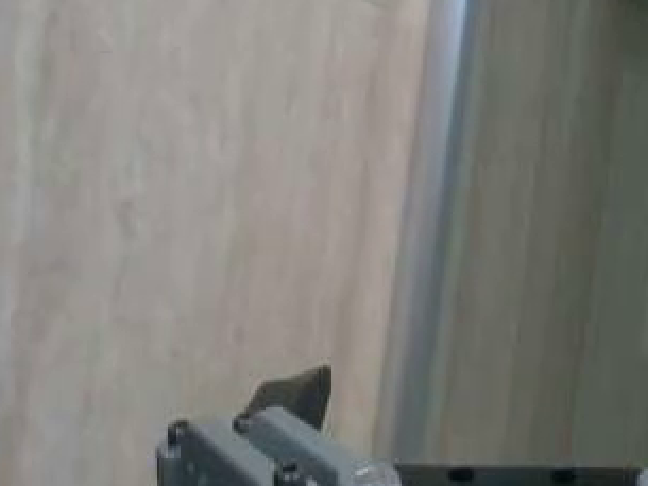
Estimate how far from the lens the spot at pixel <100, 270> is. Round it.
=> Roughly 18 inches.
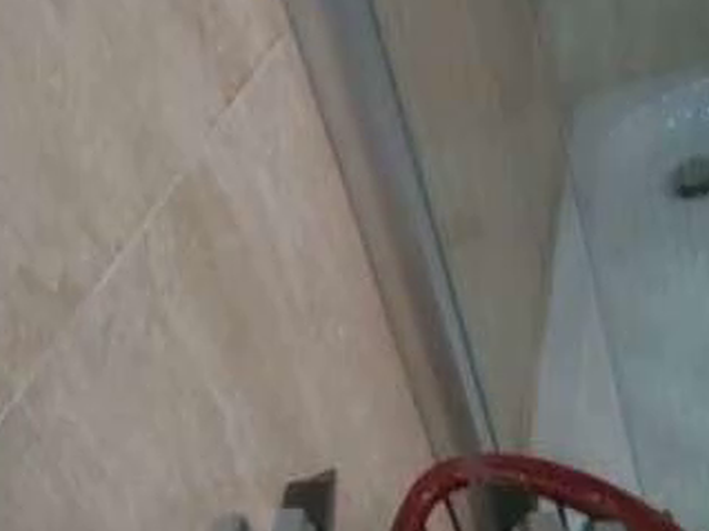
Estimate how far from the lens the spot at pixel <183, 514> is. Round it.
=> Roughly 11 inches.
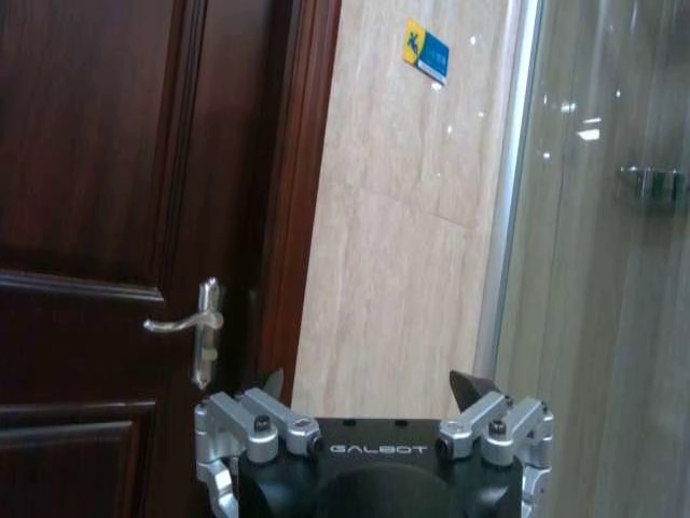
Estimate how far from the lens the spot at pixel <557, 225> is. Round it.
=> Roughly 30 inches.
